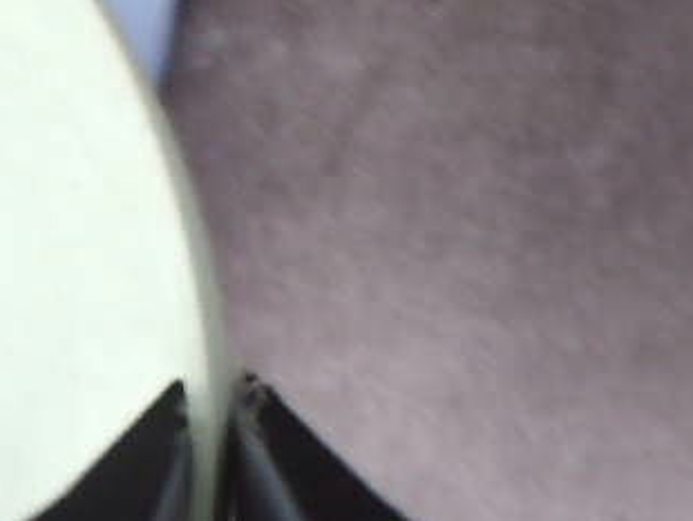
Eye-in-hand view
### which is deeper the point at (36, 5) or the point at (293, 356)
the point at (293, 356)

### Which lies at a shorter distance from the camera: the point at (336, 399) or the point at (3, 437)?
the point at (3, 437)

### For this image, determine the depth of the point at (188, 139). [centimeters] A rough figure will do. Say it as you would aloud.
thirty-five centimetres

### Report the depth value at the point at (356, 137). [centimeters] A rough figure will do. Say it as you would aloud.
thirty-two centimetres

